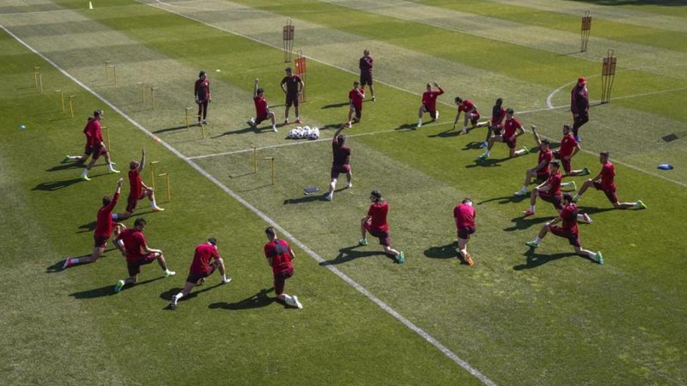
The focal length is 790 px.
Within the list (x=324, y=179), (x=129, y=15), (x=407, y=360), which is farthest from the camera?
(x=129, y=15)

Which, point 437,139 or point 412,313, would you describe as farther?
point 437,139

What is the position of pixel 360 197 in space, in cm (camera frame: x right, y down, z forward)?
(53, 14, 2475)

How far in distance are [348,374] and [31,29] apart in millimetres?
47011

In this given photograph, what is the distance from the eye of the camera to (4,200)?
957 inches

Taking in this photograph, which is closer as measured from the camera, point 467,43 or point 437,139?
point 437,139

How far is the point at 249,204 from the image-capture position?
24.2 metres

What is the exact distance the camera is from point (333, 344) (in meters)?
16.5

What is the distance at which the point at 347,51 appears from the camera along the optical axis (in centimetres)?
4697

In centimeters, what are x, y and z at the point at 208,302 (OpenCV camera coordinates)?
(-308, 251, 1816)

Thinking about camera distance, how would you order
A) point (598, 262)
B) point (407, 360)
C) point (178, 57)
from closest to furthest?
point (407, 360) < point (598, 262) < point (178, 57)

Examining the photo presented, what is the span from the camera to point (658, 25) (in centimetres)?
5581

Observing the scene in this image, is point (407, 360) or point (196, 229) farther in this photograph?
point (196, 229)

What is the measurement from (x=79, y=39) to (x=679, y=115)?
3588 cm

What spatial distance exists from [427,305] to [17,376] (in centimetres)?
876

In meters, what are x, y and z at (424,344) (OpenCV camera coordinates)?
(1.69, 3.18, 16.58)

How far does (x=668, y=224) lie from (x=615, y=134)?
9.39 metres

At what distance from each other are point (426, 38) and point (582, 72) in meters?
12.3

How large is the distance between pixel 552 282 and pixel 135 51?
34347 millimetres

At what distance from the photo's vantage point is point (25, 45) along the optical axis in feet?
160

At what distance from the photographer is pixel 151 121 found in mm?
32938

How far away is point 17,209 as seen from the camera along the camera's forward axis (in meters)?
23.6

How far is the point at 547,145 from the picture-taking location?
2475 centimetres
